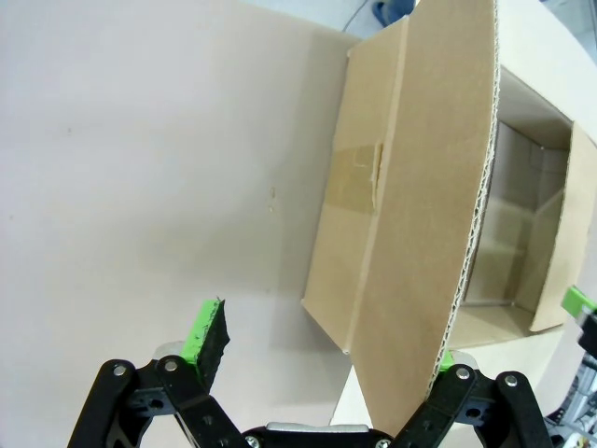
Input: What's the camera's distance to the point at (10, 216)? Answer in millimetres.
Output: 226 millimetres
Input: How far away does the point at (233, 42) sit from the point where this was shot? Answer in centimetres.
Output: 26 centimetres
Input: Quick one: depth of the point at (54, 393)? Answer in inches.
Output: 10 inches
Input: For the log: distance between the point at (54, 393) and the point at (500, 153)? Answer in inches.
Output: 23 inches
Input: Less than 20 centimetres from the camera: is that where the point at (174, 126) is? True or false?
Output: False
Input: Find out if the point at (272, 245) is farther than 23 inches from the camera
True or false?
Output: False
